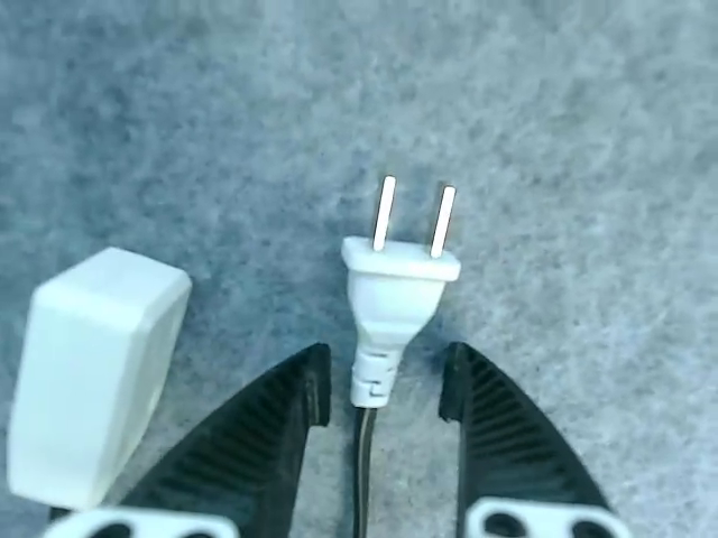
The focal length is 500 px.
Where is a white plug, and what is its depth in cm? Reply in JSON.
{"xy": [401, 293], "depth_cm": 10.2}
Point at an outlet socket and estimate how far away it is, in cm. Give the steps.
Position in the image: (95, 381)
Edge pixels: (50, 504), (124, 250)
Size in pixels = sqrt((124 - 50)^2 + (504 - 250)^2) = 265 px
Real size: about 5.2 cm
Distance = focal length * real size / size in pixels = 500 * 5.2 / 265 = 9.8 cm
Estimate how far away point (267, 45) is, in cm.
10.1
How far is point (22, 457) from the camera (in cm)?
9.6
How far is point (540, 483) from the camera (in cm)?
8.2
